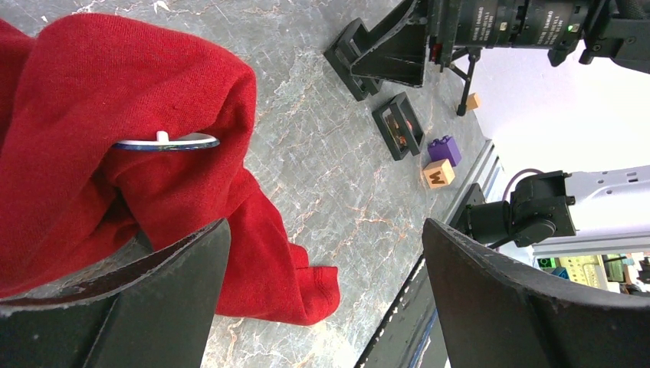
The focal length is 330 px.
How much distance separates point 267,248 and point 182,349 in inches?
4.35

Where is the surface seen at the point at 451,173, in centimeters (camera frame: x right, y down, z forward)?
(17.1, -1.6, 46.7)

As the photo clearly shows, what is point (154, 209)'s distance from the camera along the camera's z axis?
0.151 m

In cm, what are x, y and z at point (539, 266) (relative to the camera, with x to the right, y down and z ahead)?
(52.0, 20.2, 81.8)

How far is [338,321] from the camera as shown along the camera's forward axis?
0.292 m

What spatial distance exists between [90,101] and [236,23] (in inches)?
7.50

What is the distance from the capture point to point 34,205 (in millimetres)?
115

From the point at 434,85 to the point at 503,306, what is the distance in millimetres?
552

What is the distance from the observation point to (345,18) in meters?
0.410

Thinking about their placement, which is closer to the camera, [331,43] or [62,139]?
[62,139]

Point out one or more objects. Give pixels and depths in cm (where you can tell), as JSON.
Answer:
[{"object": "garment", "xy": [107, 152]}, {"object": "brooch", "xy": [167, 142], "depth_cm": 12.1}]

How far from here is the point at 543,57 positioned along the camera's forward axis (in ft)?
2.065

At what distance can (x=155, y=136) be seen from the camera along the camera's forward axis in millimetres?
127

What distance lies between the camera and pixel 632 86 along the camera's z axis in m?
0.584

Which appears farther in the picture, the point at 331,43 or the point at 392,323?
the point at 331,43

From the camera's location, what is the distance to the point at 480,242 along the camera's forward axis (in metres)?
0.503

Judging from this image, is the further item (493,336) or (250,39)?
(250,39)

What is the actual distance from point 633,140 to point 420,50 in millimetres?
578
